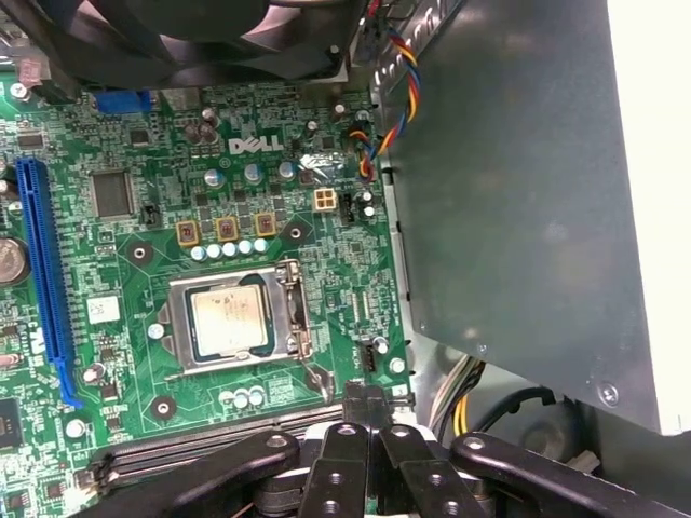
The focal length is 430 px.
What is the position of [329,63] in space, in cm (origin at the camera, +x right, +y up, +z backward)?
(-0.5, 7.5, -15.7)

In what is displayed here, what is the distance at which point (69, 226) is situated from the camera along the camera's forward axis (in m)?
0.198

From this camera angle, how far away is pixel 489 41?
0.133 meters

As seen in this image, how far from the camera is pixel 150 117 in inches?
8.06

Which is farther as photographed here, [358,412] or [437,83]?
[437,83]

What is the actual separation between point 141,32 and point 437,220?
0.132m

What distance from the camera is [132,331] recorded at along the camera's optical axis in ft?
0.667

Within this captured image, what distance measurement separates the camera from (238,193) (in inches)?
8.37

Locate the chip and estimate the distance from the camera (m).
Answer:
(228, 319), 0.207 m

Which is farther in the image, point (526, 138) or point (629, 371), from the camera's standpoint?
point (526, 138)

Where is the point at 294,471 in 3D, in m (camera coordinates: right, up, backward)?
(-0.012, -0.050, -0.104)

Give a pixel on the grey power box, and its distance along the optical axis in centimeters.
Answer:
(518,183), 12.9 centimeters

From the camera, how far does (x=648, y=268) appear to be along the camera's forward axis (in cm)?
9.2

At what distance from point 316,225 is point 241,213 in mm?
38

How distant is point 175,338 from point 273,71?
0.420 ft

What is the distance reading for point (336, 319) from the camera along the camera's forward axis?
0.223 meters

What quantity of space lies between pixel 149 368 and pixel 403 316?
0.436ft

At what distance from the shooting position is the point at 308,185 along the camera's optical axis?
220 mm

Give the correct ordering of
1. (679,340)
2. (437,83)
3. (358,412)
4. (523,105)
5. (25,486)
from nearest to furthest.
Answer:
(679,340), (523,105), (358,412), (437,83), (25,486)
